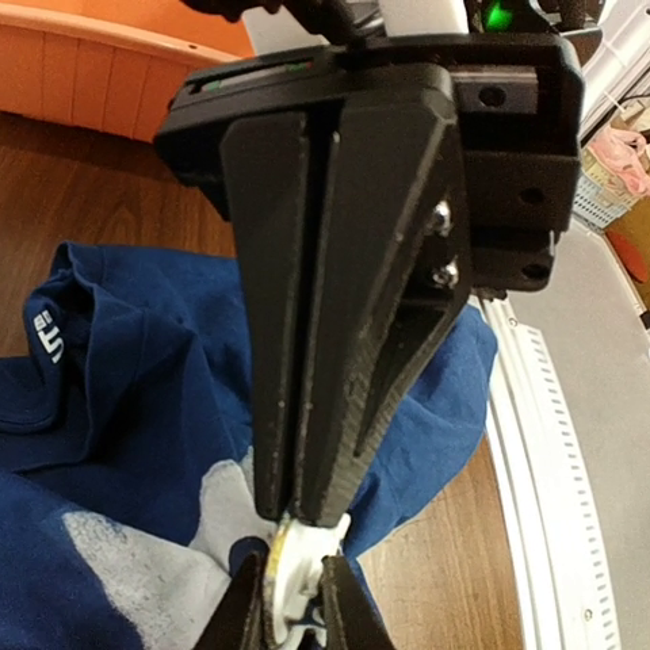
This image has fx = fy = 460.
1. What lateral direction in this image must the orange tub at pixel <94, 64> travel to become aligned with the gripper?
right
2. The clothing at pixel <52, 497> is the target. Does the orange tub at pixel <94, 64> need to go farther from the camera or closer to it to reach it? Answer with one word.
closer
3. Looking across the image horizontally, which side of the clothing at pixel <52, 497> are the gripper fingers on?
right
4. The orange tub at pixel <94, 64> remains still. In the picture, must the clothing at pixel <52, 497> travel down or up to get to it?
up
